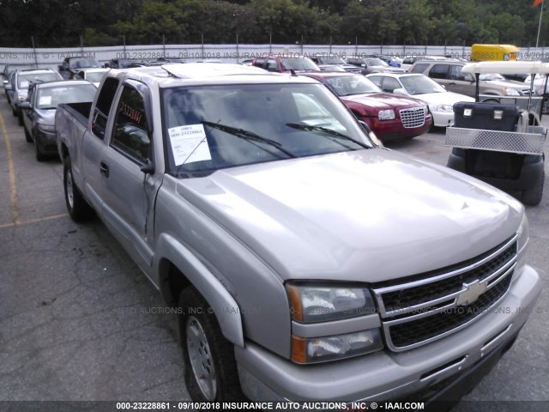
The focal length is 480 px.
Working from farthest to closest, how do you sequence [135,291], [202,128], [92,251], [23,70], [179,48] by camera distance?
[179,48] > [23,70] > [92,251] > [135,291] > [202,128]

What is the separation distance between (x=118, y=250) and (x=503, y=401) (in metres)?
3.77

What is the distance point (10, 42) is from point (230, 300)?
5135 centimetres

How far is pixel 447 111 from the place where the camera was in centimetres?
1207

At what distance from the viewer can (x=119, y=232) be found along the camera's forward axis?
12.3ft

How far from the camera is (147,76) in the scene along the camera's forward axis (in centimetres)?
355

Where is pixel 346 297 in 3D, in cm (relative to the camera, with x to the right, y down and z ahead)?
(30, 38, 198)

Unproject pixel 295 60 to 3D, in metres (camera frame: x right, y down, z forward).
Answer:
(0.80, -5.56, 18.17)

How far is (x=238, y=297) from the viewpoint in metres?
2.14

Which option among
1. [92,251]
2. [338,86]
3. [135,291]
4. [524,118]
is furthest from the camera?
[338,86]

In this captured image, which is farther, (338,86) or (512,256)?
(338,86)

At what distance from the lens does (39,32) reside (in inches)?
1845

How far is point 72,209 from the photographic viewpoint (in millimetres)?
5770

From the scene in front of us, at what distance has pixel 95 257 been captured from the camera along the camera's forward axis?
191 inches

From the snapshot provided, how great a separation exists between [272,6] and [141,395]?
165ft

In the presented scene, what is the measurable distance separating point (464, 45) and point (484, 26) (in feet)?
53.1

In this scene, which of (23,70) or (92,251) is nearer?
(92,251)

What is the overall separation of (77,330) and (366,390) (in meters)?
2.52

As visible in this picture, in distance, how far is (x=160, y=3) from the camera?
165 feet

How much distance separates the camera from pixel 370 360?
2.01 meters

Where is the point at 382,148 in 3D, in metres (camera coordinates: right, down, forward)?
(0.86, -0.46, 3.80)

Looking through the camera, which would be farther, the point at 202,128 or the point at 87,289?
the point at 87,289

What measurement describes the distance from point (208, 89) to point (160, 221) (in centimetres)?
106
